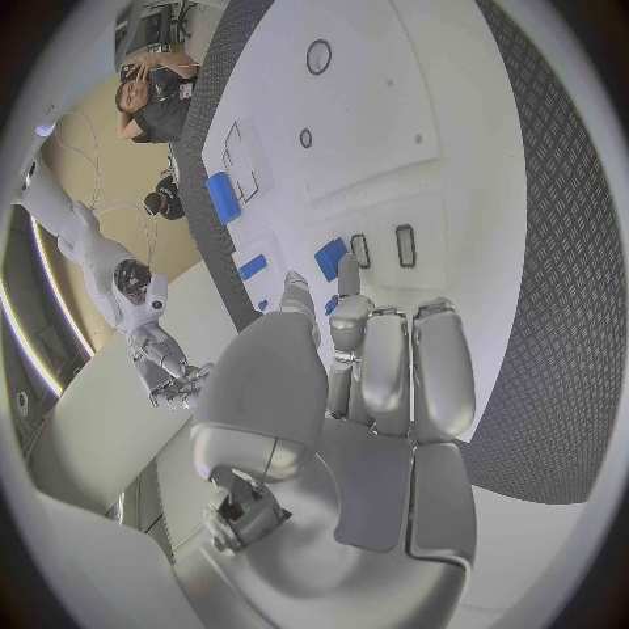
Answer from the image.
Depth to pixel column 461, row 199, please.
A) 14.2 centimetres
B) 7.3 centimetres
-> B
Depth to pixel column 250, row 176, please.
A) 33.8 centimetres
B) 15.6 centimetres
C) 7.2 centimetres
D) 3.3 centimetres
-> B
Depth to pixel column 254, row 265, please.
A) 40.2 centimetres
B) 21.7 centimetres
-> B
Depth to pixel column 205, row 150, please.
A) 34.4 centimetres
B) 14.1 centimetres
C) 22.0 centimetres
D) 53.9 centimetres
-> C
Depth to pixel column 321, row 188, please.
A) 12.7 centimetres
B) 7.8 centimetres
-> A
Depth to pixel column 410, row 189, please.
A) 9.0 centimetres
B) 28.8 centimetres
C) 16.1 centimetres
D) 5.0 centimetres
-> A
